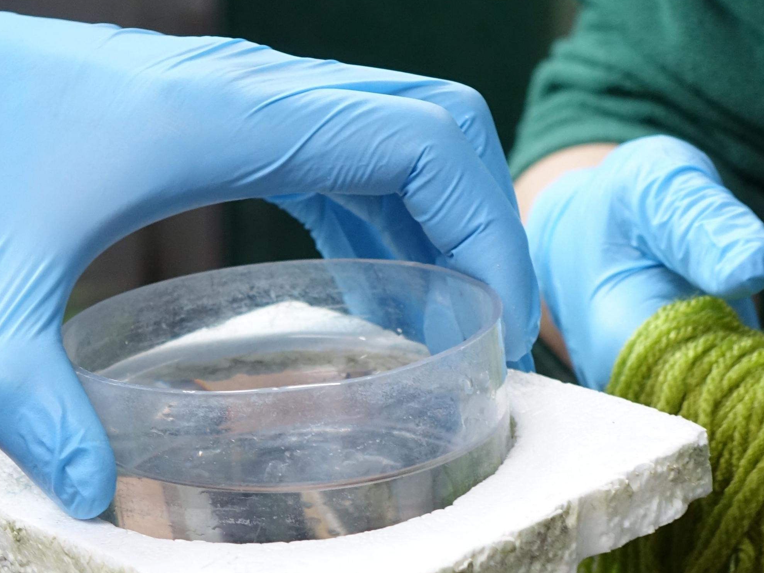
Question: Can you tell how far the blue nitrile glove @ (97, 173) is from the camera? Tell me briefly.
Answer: 33.9 centimetres from the camera.

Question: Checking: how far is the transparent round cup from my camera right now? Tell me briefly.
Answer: About 30.6 centimetres.

